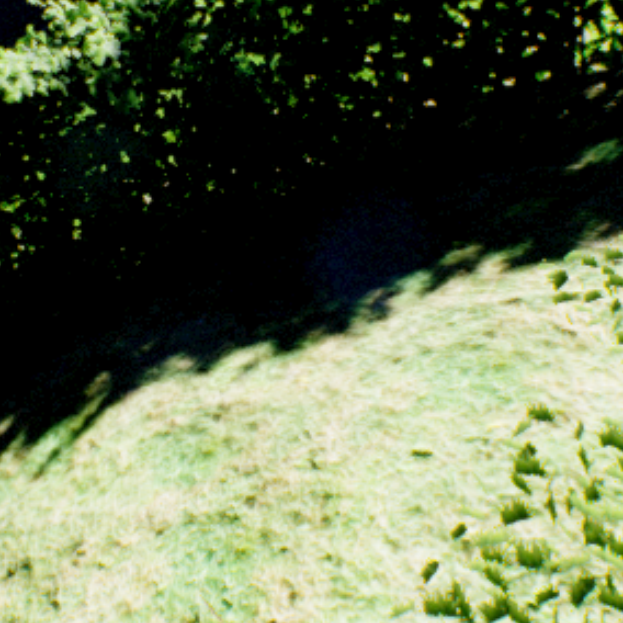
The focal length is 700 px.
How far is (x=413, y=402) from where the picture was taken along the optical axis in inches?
133

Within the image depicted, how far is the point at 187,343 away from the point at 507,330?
81.6 inches

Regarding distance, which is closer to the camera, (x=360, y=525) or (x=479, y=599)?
(x=479, y=599)

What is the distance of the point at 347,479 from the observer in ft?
10.2

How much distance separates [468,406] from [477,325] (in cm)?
61

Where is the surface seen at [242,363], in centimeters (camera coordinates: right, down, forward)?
(-43, 28, 422)

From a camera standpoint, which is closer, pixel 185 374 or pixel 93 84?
pixel 185 374

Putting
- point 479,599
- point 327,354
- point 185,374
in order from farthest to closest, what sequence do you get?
1. point 185,374
2. point 327,354
3. point 479,599

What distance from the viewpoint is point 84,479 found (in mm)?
3973

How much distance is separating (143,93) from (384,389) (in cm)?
320

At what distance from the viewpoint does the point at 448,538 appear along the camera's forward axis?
2733 mm

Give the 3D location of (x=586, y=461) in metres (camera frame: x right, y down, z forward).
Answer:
(0.94, 0.50, 2.77)

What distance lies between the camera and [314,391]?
12.2ft

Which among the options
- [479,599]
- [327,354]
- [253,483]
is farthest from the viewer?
[327,354]

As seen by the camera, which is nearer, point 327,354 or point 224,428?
point 224,428

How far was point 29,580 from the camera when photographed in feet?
11.5

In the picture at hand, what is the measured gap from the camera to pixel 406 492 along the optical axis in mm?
2961

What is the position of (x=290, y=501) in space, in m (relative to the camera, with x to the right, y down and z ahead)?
(-0.11, 0.77, 3.13)

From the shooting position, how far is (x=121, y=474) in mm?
3800

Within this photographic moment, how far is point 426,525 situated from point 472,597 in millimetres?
326

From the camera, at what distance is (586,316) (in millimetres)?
3546

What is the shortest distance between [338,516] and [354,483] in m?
0.17

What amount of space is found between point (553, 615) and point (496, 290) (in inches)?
74.8
